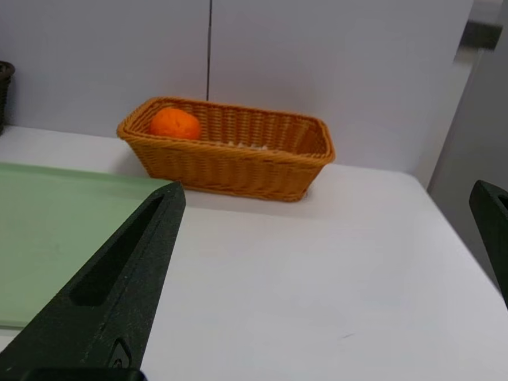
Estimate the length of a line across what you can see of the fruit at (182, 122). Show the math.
Actual size ~ 7.0 cm
Opposite edges: (150, 119), (200, 125)
Size in the image = sqrt((200 - 150)**2 + (125 - 119)**2) = 50 px
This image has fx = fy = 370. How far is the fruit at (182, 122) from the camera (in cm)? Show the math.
Distance from the camera = focal length * actual size / size in the image = 370 * 7.0 / 50 = 51.8 cm
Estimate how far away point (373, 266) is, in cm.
44.7
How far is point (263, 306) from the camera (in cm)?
36.5
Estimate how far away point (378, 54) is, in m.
0.608
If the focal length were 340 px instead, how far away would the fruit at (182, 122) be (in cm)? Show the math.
Distance from the camera = focal length * actual size / size in the image = 340 * 7.0 / 50 = 47.6 cm
